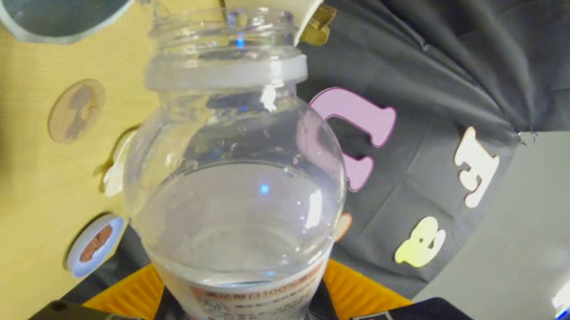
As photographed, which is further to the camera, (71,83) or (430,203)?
(430,203)

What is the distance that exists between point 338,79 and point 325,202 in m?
0.817

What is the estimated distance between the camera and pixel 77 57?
0.177 metres

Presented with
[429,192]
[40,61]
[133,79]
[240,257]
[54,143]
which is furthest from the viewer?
[429,192]

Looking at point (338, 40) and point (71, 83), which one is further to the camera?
point (338, 40)

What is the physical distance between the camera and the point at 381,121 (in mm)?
850

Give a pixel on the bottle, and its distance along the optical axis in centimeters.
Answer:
[236, 205], 6.4 centimeters

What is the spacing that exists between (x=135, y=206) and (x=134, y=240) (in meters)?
0.835

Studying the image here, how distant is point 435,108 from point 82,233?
114.7cm

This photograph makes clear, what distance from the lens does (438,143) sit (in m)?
0.897

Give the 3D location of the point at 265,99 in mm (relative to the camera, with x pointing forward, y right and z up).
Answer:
(66, -5, 18)

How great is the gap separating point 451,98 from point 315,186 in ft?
3.512

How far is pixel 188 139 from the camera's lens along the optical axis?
0.064 m

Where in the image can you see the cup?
[9,21]

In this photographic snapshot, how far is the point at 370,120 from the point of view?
0.843 meters

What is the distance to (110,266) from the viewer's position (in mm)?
714

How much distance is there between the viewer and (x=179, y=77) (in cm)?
5.8

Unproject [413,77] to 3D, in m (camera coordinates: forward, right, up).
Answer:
(0.846, 0.478, 0.334)

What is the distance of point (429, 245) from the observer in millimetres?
950
